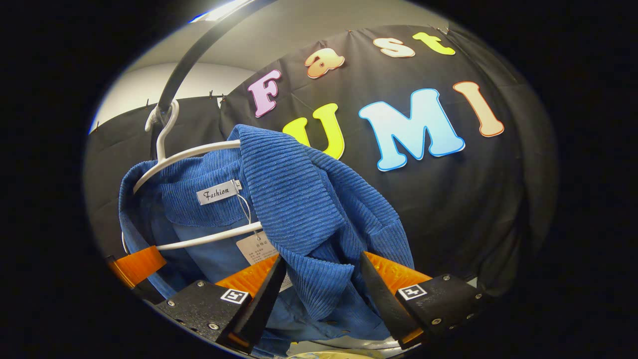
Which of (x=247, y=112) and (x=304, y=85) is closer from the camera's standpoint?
(x=304, y=85)

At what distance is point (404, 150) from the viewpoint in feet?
1.70

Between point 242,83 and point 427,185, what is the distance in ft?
4.40

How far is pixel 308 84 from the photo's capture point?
670 millimetres

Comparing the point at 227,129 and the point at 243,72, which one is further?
the point at 243,72

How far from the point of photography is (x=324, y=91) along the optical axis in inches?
25.08

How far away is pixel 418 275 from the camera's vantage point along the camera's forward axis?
77 millimetres

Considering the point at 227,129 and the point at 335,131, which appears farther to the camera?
the point at 227,129

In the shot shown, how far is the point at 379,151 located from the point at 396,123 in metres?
0.14

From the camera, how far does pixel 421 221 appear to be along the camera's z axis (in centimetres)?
52.7

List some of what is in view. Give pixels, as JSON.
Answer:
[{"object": "rail", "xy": [199, 49]}]

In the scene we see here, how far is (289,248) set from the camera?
0.357 ft

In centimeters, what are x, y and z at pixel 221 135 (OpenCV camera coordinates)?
(-76.8, -41.5, 101.2)

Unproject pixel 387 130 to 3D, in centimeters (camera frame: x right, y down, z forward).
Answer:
(25.2, -22.2, 53.3)

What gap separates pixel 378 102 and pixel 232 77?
2.38 metres

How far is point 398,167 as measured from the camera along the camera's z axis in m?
0.54

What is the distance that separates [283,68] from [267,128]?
454 mm

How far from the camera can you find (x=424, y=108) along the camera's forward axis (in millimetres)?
435
